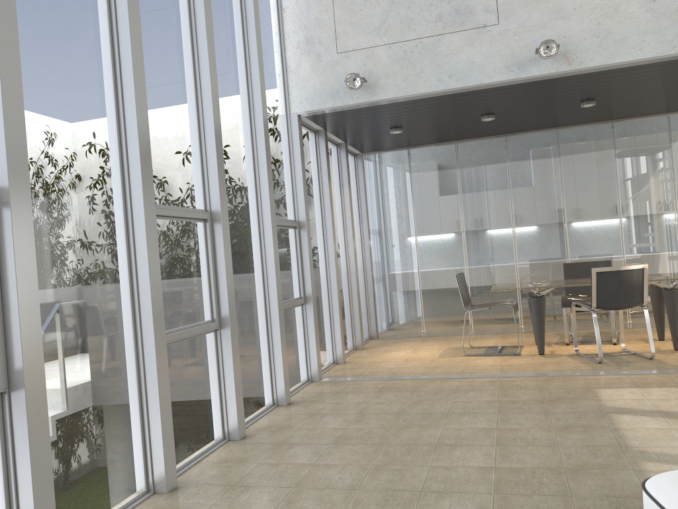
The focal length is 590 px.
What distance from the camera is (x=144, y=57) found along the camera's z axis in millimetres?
3570

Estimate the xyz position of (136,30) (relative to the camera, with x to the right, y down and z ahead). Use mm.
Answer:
(-1141, -1264, 3313)

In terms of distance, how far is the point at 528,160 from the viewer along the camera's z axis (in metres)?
7.90

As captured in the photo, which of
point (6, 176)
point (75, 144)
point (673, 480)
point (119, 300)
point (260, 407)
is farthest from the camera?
point (260, 407)

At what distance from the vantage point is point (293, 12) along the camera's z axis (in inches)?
231

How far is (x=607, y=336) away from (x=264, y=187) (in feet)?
15.5

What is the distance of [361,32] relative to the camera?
5.69 m

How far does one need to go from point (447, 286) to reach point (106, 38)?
597 cm

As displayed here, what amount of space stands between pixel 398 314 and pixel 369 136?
103 inches

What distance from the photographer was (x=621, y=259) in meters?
7.60

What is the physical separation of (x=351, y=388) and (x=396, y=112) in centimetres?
288

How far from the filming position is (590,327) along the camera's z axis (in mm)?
7743

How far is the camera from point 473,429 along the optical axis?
3921 millimetres

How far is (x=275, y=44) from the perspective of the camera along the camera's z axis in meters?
5.78

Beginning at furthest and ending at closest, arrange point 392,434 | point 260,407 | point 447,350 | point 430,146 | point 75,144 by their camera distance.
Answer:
point 430,146, point 447,350, point 260,407, point 392,434, point 75,144

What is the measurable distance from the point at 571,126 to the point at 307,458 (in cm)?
602

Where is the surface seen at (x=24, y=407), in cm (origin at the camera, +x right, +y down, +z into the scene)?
(-127, 62, 236)

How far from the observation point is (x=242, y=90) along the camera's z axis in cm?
492

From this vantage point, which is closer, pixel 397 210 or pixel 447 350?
pixel 447 350

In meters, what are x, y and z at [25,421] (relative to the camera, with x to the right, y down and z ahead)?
(-1.26, 0.67, 2.36)

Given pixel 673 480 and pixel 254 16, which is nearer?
pixel 673 480

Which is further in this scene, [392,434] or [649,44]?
[649,44]

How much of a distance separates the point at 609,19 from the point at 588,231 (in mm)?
3291
